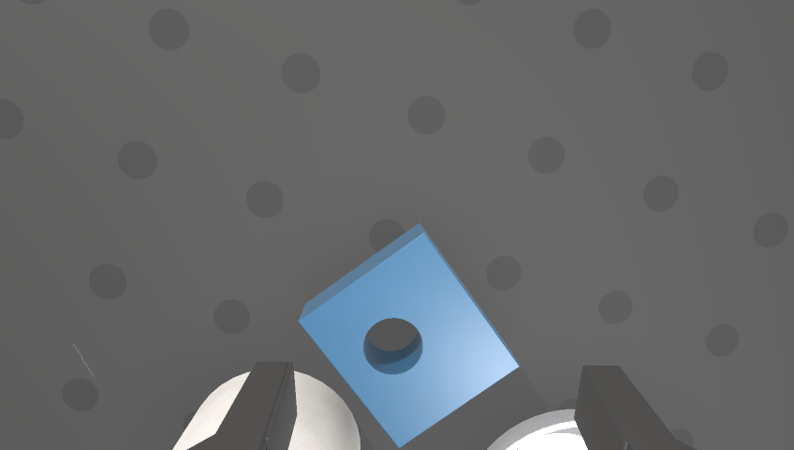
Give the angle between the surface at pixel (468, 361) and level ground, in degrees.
~0 deg

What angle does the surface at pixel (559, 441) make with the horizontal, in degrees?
~0 deg

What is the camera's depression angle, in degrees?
~80 deg

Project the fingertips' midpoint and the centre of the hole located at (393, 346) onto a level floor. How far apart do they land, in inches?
~1.0 inches

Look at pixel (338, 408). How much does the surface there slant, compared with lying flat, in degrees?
~90 deg

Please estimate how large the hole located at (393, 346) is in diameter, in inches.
~1.0 inches

